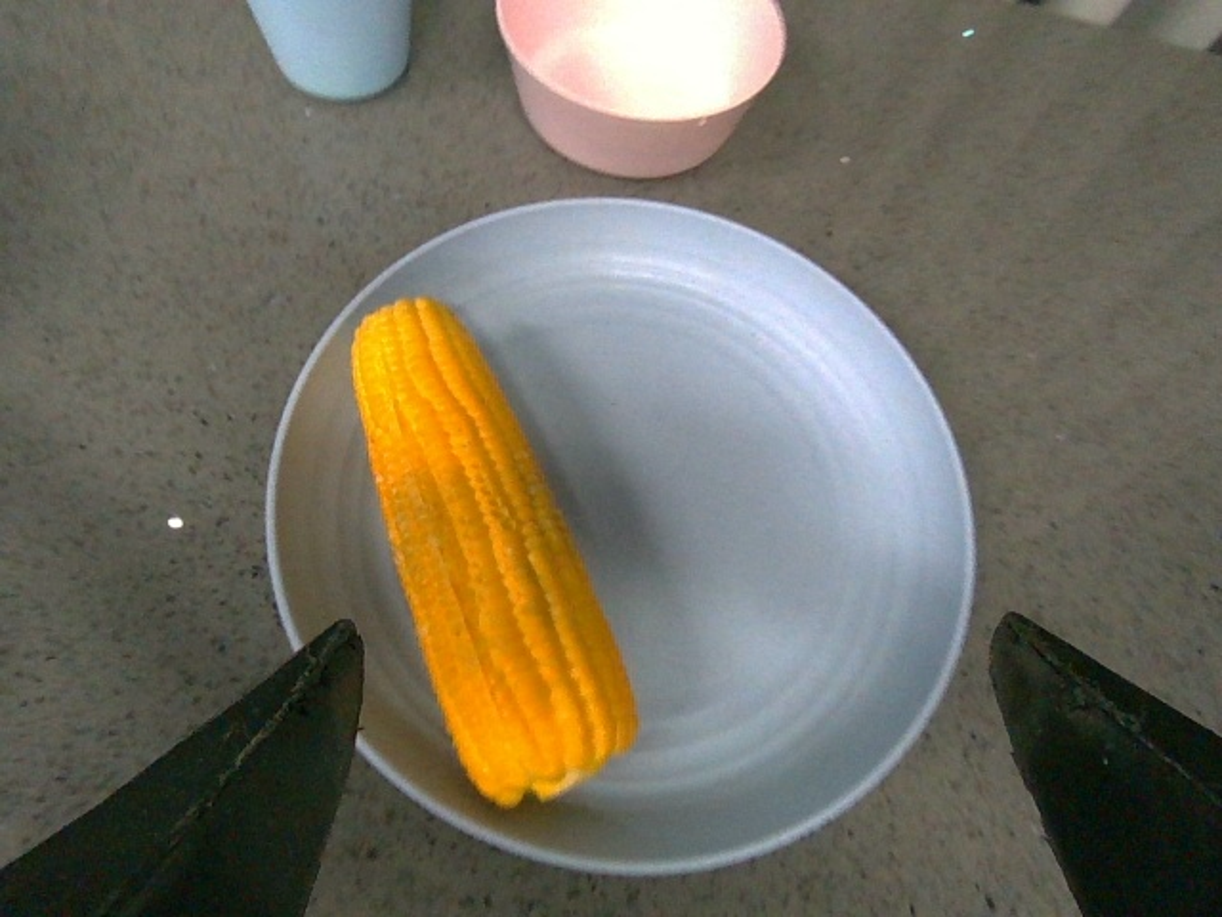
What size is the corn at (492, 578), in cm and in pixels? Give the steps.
Physical span: about 15.2 cm
Edge pixels: (393, 305), (568, 786)
Span in the image = sqrt((568 - 393)^2 + (786 - 305)^2) = 512 px
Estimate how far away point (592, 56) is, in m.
0.351
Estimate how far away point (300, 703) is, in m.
0.082
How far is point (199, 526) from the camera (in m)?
0.247
